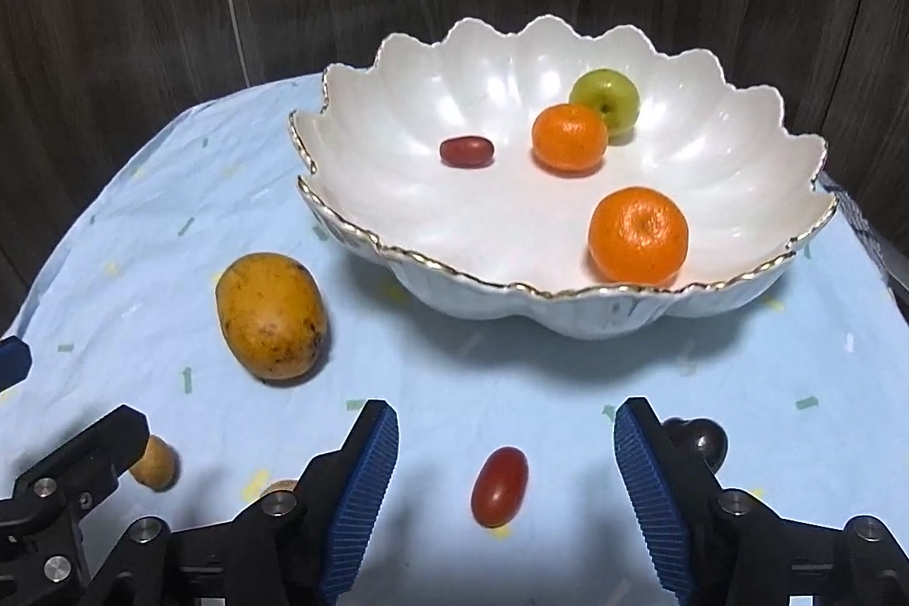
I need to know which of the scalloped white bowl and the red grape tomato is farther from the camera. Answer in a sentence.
Of the scalloped white bowl and the red grape tomato, the one with the larger depth is the scalloped white bowl.

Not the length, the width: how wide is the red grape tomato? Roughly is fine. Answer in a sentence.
The span of the red grape tomato from edge to edge is 2 cm.

